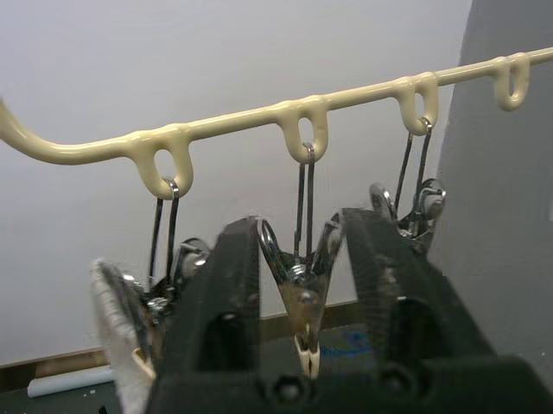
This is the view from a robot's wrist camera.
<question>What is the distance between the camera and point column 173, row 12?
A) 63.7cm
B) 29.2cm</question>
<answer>A</answer>
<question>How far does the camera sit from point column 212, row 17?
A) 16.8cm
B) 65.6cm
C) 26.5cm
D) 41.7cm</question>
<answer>B</answer>
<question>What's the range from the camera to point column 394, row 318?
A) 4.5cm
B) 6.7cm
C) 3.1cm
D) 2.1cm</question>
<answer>B</answer>
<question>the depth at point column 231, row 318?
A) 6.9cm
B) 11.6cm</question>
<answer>A</answer>
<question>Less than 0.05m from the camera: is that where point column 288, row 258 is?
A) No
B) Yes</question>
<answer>A</answer>
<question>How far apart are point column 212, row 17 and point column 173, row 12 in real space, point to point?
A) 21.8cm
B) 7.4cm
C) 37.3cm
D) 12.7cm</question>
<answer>B</answer>
